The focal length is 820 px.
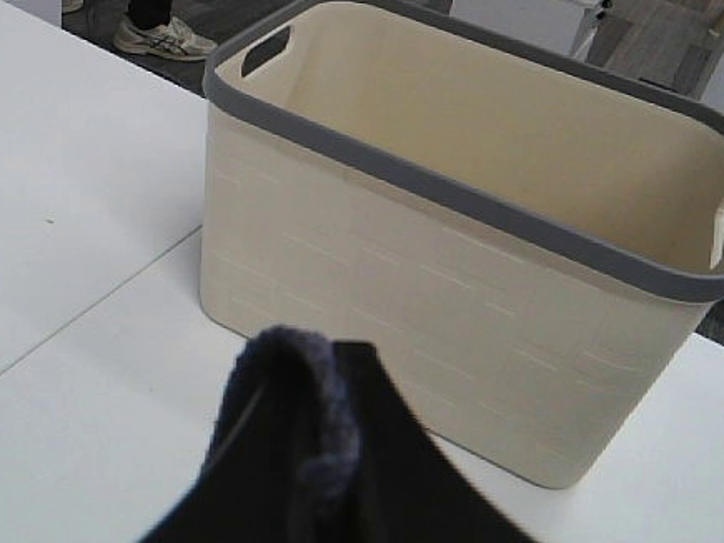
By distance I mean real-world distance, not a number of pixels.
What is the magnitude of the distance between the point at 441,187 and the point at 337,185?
0.070 metres

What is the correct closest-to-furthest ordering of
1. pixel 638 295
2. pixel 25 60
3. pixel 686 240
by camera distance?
pixel 638 295 → pixel 686 240 → pixel 25 60

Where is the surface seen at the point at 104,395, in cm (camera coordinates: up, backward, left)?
(-8.5, -56.9, 17.7)

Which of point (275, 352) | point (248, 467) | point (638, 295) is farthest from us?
point (638, 295)

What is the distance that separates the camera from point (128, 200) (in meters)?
0.733

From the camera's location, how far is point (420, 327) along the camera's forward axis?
1.808ft

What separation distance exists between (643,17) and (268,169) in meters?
3.206

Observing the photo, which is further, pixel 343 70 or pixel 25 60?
pixel 25 60

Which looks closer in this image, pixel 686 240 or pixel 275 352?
pixel 275 352

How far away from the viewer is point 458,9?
2.030 meters

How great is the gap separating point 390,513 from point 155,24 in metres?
2.547

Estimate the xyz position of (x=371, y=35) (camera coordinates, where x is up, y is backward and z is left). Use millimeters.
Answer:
(207, -708, -9)

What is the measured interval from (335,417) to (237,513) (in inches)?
0.87

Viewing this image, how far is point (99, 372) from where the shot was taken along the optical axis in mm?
583

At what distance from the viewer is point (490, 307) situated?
51.8cm

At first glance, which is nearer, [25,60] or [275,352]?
[275,352]

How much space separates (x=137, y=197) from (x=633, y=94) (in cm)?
43.4

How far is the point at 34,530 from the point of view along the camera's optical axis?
48.9cm

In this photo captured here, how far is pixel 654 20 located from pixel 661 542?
10.354ft

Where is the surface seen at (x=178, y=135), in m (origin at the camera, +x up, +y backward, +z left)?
(0.139, -0.830, 0.189)

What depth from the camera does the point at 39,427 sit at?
1.770 feet

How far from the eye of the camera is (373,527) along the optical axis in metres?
0.077

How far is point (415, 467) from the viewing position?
8.6 centimetres
